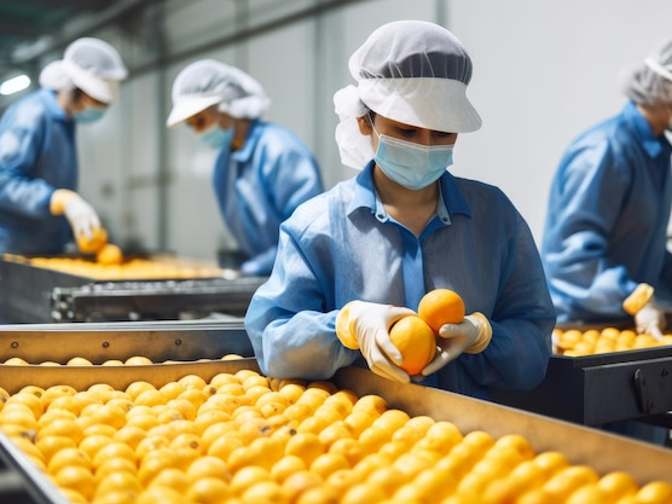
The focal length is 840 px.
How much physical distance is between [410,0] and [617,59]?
5.57 feet

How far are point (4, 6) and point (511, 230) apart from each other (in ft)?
35.1

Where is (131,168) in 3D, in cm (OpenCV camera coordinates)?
(-270, -110, 1117)

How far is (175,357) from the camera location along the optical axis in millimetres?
2451

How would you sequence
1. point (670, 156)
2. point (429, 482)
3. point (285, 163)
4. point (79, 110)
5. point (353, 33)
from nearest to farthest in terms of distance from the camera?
point (429, 482) → point (670, 156) → point (285, 163) → point (79, 110) → point (353, 33)

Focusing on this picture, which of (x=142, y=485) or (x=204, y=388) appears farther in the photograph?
(x=204, y=388)

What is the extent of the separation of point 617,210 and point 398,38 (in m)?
1.64

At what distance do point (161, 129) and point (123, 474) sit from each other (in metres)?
9.25

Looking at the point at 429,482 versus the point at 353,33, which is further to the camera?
the point at 353,33

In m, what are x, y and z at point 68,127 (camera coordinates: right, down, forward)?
(-1.76, -0.82, 5.58)

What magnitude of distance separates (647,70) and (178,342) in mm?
2232

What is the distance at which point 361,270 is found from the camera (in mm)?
2031

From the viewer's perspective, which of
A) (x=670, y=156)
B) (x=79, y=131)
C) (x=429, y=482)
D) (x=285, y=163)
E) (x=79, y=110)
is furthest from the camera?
(x=79, y=131)

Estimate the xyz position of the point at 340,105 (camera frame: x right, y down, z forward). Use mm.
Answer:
(11, -380, 2195)

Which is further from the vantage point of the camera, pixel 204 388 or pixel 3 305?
pixel 3 305

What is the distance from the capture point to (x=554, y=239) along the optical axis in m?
3.41

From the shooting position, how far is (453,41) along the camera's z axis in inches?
79.9

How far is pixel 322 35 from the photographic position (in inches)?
274

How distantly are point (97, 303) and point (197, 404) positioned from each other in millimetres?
1620

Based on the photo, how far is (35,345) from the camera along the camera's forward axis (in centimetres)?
235

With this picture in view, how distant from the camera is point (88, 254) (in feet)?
18.1

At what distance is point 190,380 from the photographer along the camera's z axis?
2133 mm

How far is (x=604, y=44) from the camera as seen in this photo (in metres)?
4.84
